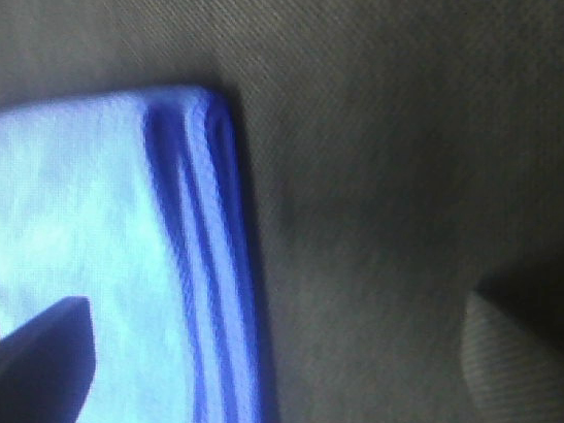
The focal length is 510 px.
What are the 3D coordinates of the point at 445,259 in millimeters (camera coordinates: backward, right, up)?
(-107, 34, -10)

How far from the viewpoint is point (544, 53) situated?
0.284 feet

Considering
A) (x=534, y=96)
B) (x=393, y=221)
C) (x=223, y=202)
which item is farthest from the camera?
(x=223, y=202)

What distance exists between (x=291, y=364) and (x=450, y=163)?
0.233ft

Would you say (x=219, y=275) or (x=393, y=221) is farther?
(x=219, y=275)

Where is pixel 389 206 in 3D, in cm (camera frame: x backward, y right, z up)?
(-11.1, 2.3, 0.1)

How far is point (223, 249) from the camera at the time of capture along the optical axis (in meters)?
0.135

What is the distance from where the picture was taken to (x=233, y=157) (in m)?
0.131

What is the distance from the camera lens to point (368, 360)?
12.5 centimetres

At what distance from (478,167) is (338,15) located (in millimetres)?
42

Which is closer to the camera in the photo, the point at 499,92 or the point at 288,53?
the point at 499,92

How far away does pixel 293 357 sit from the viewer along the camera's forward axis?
0.139 m

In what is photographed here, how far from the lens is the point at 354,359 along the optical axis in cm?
12.8

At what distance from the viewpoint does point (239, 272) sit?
0.451 ft

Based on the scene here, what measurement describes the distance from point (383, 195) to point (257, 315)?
0.175ft

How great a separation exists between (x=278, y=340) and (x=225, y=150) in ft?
0.175

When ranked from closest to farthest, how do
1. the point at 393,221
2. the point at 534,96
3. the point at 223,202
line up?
the point at 534,96 → the point at 393,221 → the point at 223,202

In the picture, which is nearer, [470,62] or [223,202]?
[470,62]

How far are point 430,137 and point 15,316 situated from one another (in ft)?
0.628

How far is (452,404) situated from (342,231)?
4.4 cm

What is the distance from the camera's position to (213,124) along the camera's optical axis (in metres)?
0.127

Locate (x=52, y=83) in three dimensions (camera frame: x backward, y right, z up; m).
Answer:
(-0.172, -0.077, 0.043)

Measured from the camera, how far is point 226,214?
13.3 centimetres
